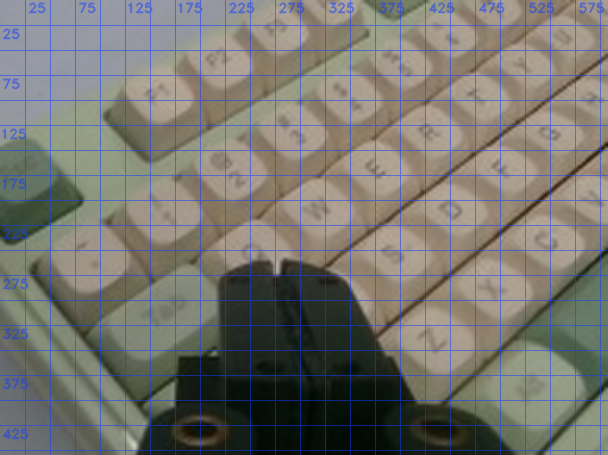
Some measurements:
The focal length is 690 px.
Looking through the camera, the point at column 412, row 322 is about 14.2 centimeters away.
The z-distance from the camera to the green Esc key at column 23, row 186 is 14.2 centimeters.
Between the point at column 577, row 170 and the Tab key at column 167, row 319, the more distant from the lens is the point at column 577, row 170.
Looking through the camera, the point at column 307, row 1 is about 18.9 centimeters away.
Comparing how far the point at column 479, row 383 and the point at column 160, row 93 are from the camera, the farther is the point at column 160, row 93.
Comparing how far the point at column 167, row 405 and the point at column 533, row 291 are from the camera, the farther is the point at column 533, row 291.
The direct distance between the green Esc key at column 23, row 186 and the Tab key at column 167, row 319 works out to 4.3 centimeters.
